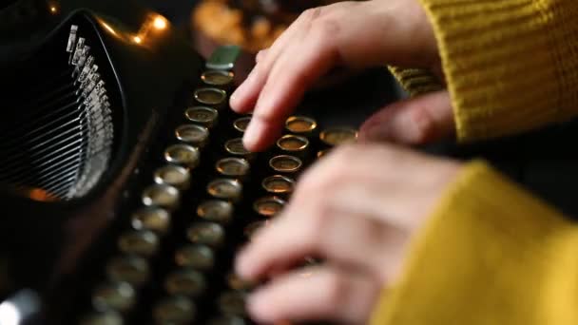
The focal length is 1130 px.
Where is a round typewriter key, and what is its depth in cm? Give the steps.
Position in the image: (128, 270)
Edge pixels: (106, 267), (149, 272)
Size in the image = √((149 - 106)² + (272 - 267)²) = 43 px
Physical size ≈ 1.5 cm
Distance from the camera = focal length × physical size / size in the image = 1130 × 1.5 / 43 = 39.4 cm
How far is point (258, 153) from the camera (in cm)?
47.5
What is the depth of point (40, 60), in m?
0.495
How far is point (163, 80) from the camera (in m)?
0.483
